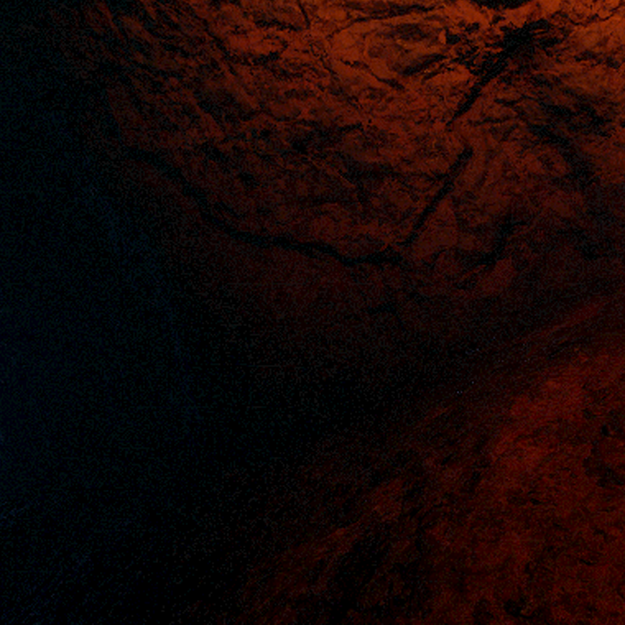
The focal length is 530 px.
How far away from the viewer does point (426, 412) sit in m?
3.06

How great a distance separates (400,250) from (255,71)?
5.38 feet

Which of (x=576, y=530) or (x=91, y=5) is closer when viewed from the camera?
(x=576, y=530)

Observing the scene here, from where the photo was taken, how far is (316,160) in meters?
4.24

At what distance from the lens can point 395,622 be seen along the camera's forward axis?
1.64 meters

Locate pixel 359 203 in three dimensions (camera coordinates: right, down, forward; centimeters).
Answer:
(40, -84, 418)

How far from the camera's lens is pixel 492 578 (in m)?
1.58

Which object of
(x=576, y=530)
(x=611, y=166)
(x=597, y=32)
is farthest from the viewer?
(x=611, y=166)

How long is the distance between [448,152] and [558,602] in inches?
128

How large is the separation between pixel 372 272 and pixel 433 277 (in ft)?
1.54

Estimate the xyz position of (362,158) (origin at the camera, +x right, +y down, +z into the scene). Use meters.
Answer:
(0.42, -1.17, 4.14)

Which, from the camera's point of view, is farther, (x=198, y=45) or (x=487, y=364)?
(x=198, y=45)

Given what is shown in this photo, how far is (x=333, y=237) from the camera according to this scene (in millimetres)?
4173

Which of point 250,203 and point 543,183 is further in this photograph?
point 250,203

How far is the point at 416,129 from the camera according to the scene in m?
3.99

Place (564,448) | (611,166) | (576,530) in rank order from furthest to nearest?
(611,166), (564,448), (576,530)

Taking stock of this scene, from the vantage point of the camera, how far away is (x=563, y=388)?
248 cm

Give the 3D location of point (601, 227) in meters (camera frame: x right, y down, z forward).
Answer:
(2.12, -0.62, 3.65)

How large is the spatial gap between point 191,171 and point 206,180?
0.13m

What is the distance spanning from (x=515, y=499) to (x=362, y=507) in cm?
81

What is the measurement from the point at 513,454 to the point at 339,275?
2.21 metres

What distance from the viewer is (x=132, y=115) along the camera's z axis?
444 centimetres

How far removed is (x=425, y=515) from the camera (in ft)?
6.81
